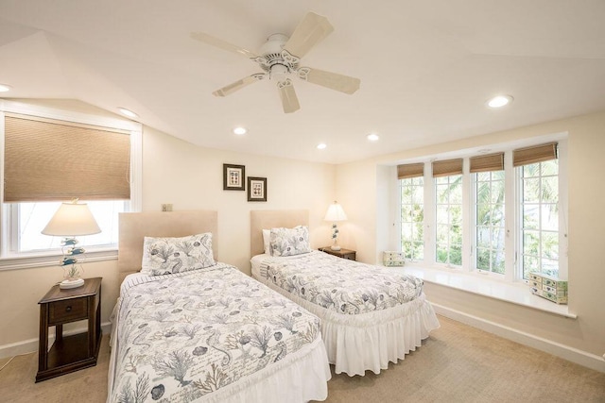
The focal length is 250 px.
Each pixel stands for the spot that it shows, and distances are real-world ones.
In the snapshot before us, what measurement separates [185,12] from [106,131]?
2.15 meters

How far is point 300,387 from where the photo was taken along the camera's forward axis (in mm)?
1531

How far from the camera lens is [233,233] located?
363 centimetres

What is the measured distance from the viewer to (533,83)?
1833mm

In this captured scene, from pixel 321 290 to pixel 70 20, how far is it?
2.50m

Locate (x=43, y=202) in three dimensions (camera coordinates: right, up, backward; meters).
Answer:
(-2.59, -0.01, -2.48)

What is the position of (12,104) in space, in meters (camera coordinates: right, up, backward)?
(-2.70, 0.91, -2.31)

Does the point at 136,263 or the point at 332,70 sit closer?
the point at 332,70

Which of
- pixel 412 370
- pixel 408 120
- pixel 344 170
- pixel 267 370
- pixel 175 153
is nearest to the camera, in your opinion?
pixel 267 370

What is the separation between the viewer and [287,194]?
13.7 feet

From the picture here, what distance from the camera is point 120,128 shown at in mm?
2824

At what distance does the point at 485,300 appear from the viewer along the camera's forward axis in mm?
2770

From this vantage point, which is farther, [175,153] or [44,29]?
[175,153]

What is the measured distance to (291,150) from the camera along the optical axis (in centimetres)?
377

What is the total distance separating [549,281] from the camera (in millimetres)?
2568

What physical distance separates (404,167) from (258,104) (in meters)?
2.83

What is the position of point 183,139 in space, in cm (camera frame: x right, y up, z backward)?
(-154, 81, -321)

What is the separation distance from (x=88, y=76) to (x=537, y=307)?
14.9ft

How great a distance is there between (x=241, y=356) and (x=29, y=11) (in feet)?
7.10

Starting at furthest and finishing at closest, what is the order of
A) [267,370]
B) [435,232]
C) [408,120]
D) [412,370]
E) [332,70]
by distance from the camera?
1. [435,232]
2. [408,120]
3. [412,370]
4. [332,70]
5. [267,370]

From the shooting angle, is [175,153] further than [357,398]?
Yes

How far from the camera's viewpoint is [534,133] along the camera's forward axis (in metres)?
2.47

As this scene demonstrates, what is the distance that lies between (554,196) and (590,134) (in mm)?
848
